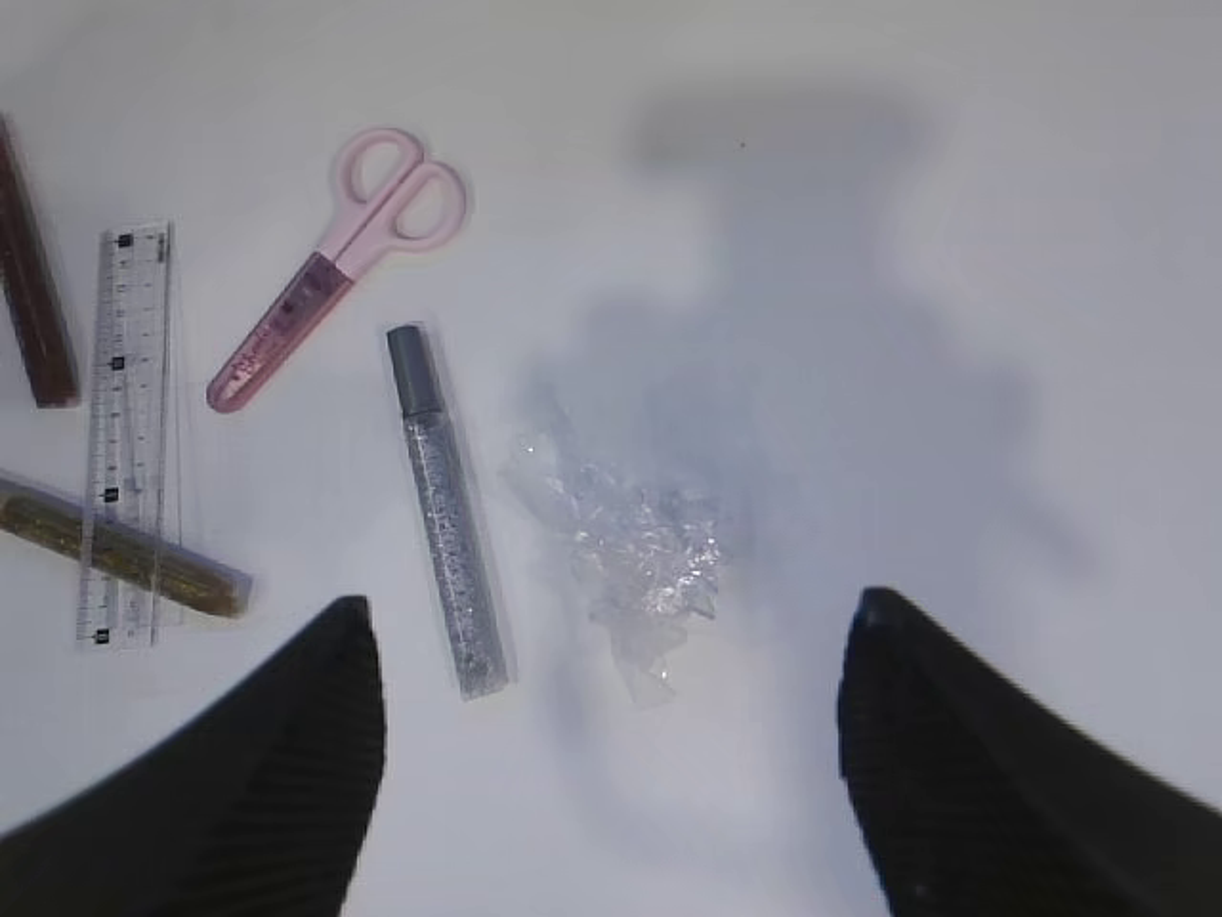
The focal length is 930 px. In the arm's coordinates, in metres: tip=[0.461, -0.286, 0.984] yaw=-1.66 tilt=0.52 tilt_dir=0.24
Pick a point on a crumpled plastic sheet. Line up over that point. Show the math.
Crumpled plastic sheet: at (631, 545)
Where the gripper would land: (699, 533)
Gap right in the image ~ -0.024 m
Gap up in the image ~ -0.004 m
Image right, in the arm's axes = (cos(yaw), sin(yaw)) = (cos(-1.66), sin(-1.66)) = (-0.089, -0.996)
Image up, in the arm's axes = (-sin(yaw), cos(yaw)) = (0.996, -0.089)
Move = gap right * image right + gap up * image up = -0.024 * (-0.089, -0.996) + (-0.004) * (0.996, -0.089) = (-0.002, 0.024) m
Goal = tip + move = (0.461, -0.286) + (-0.002, 0.024) = (0.459, -0.262) m
Length of the move = sqrt((-0.002)**2 + 0.024**2) = 0.024 m
Lined up before moving (within 0.02 m)? 0.024 >= 0.02, so no
